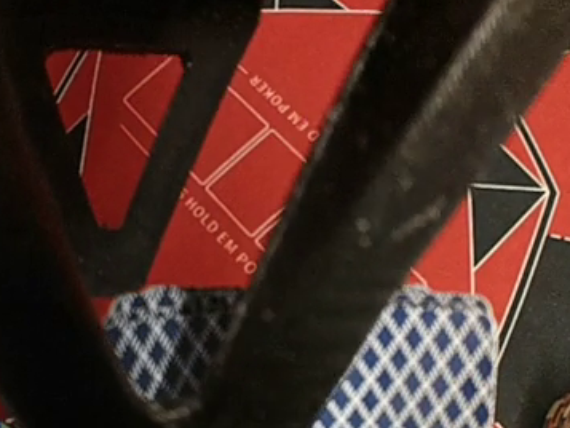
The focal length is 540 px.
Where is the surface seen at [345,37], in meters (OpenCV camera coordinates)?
(0.032, -0.096, 0.281)

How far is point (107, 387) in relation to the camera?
0.136 feet

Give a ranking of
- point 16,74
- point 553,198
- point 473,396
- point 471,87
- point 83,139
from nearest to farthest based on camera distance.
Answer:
point 471,87, point 473,396, point 16,74, point 553,198, point 83,139

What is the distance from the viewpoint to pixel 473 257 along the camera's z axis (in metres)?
0.245

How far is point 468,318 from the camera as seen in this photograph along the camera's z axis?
0.062 m

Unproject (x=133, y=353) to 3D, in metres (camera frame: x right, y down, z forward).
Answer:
(-0.018, 0.016, 0.061)

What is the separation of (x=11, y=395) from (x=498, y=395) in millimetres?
236

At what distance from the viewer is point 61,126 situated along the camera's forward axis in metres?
0.113

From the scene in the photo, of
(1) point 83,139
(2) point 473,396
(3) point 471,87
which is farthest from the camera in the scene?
(1) point 83,139

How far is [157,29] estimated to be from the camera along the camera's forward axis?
0.117 m

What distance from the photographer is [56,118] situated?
11.2cm

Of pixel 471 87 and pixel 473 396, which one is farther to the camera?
pixel 473 396

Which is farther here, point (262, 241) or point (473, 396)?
point (262, 241)

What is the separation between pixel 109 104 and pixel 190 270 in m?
0.107

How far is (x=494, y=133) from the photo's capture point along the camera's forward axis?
0.136 feet

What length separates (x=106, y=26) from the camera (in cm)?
11.2

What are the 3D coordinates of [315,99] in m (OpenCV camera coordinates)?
(0.015, -0.059, 0.273)

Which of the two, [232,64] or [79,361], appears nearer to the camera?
[79,361]

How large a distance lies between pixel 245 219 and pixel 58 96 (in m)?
0.138

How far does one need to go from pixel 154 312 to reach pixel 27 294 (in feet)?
0.088

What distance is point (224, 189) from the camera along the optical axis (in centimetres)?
26.6

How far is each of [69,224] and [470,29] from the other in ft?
0.333

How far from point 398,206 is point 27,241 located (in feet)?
0.093
